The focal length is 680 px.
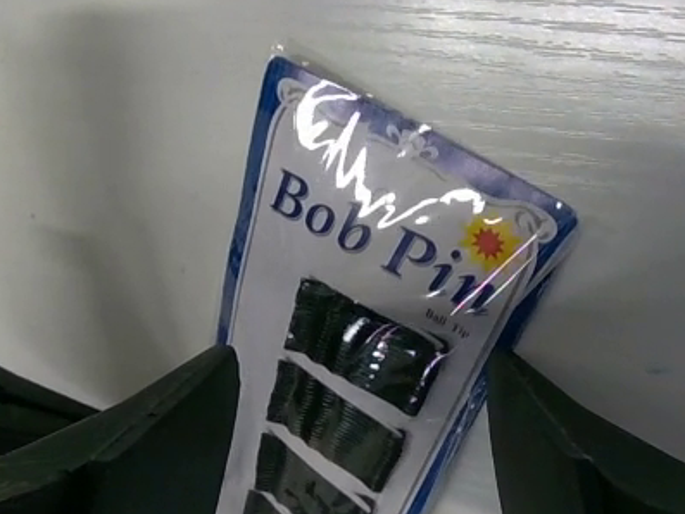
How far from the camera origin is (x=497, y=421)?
0.428 ft

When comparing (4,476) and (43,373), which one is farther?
(43,373)

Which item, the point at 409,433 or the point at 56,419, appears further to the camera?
the point at 56,419

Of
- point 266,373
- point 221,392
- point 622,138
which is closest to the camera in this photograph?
point 622,138

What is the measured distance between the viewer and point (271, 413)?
197mm

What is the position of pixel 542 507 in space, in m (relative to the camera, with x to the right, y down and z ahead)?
(0.028, 0.036, 0.093)

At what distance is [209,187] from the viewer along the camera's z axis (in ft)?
0.611

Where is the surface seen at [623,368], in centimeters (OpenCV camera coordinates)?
(5.5, 2.2, 12.8)

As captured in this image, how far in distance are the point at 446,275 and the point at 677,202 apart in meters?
0.050

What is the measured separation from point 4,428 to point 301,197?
10.3 cm

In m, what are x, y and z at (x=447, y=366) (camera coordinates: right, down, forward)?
(0.024, 0.025, 0.154)

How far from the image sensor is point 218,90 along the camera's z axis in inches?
6.85

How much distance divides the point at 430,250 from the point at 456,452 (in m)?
0.050

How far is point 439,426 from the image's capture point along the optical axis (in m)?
0.160

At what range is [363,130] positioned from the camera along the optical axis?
0.150 meters

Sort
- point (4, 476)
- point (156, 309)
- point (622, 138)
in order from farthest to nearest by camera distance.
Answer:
point (156, 309) > point (622, 138) > point (4, 476)

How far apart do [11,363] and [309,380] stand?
0.176 m

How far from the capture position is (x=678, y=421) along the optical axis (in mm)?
124

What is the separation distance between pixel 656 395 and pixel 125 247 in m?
0.162

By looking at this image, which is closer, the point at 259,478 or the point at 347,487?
the point at 347,487

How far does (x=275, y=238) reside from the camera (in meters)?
0.176

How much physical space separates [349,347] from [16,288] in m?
0.167

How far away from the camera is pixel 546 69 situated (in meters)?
0.121
